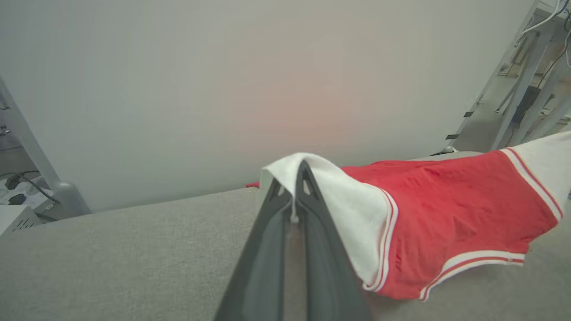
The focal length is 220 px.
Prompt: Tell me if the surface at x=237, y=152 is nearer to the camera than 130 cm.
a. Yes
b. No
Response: a

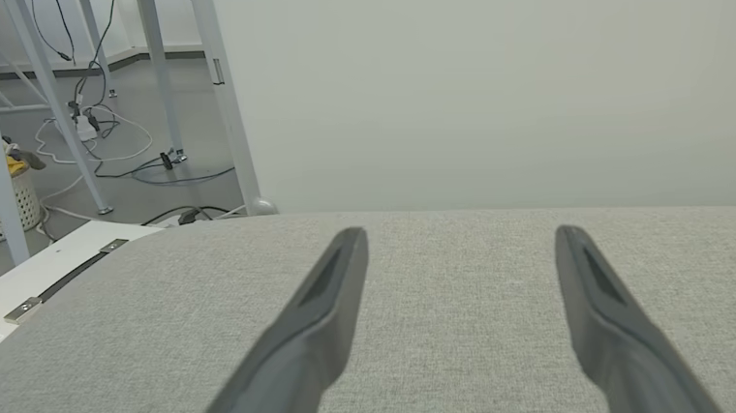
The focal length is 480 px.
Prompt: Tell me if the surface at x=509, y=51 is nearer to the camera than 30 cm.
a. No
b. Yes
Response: a

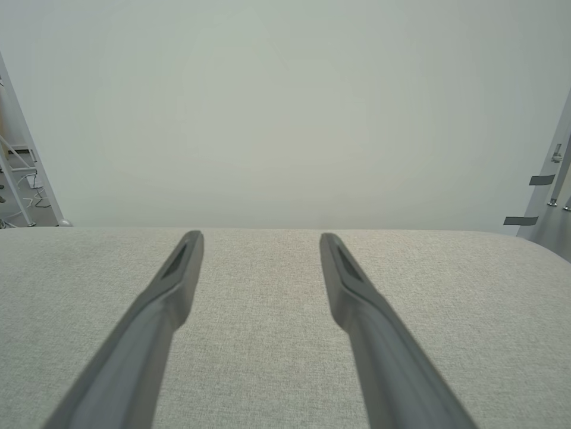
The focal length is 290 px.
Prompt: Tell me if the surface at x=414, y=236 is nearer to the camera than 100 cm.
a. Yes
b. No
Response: a

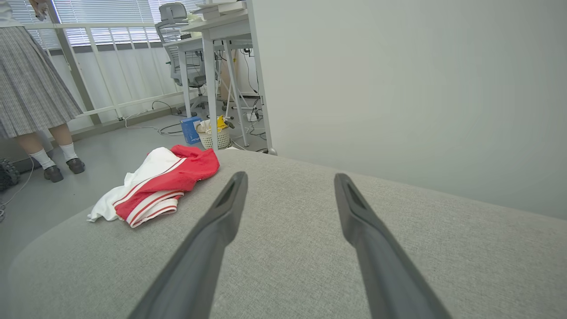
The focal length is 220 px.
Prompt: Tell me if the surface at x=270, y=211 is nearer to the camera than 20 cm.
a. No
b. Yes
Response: a

